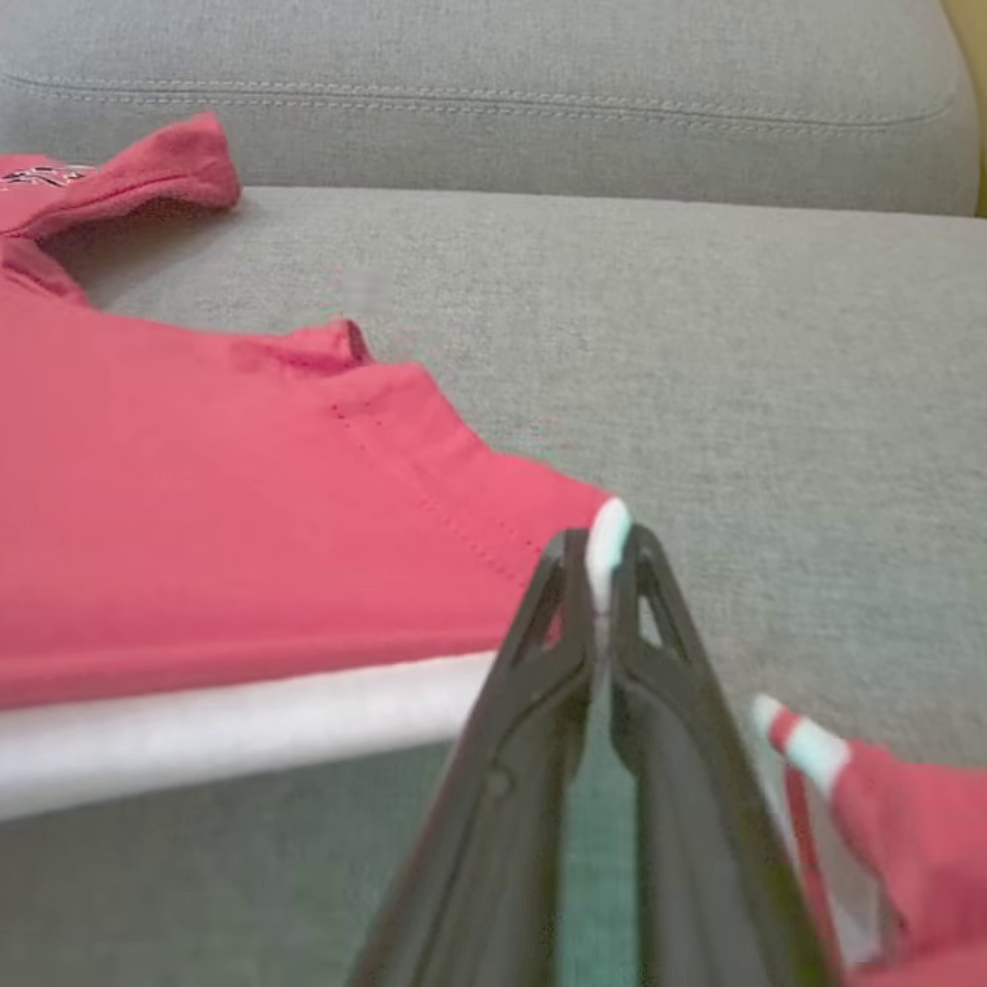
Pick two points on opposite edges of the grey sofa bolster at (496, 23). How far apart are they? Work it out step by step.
True span ≈ 50.5 cm
Edges: (23, 2), (958, 45)
Span in the image = √((958 - 23)² + (45 - 2)²) = 936 px
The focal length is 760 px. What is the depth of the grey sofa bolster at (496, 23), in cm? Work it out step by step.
Depth = focal length · true span / span in the image = 760 · 50.5 / 936 = 41.0 cm
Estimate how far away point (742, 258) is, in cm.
25.8
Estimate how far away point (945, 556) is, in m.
0.181
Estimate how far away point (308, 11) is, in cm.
37.6
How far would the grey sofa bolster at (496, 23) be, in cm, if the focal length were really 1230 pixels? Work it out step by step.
Depth = focal length · true span / span in the image = 1230 · 50.5 / 936 = 66.4 cm
